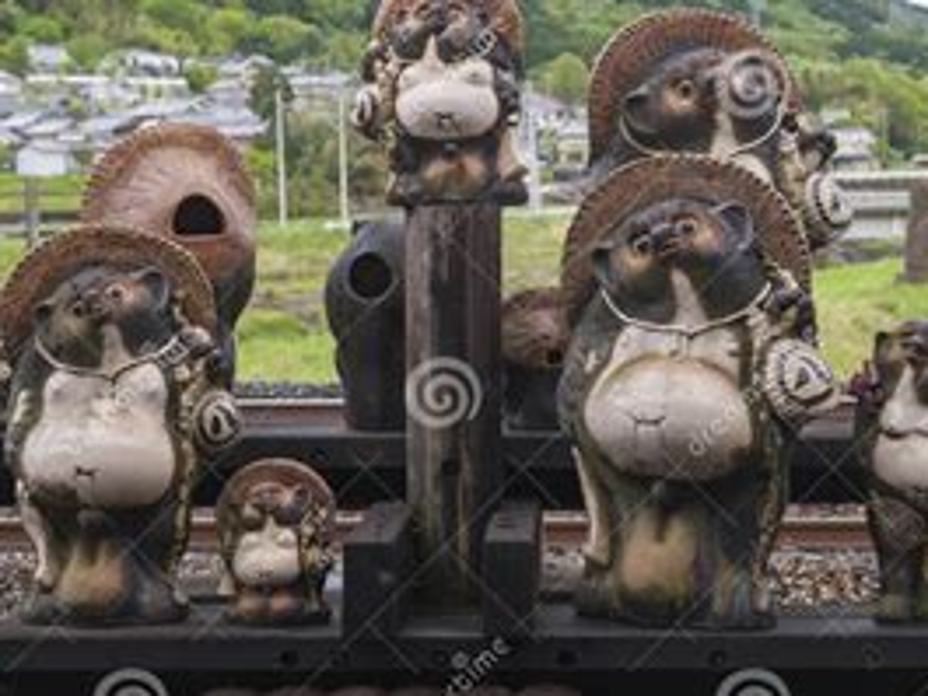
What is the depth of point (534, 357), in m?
5.09
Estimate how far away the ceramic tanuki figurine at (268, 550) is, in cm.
436.7
